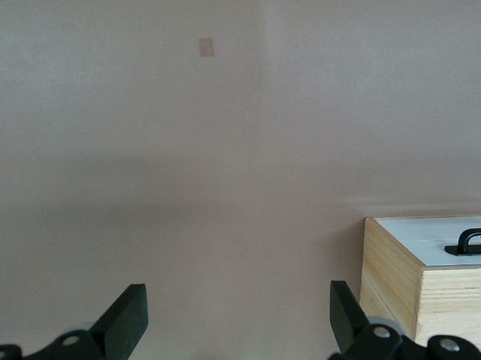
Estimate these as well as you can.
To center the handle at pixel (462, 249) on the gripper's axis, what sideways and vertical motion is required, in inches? You'd move 12.2 inches right and 3.2 inches down.
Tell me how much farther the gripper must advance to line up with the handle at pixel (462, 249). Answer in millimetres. Looks like 289 millimetres.
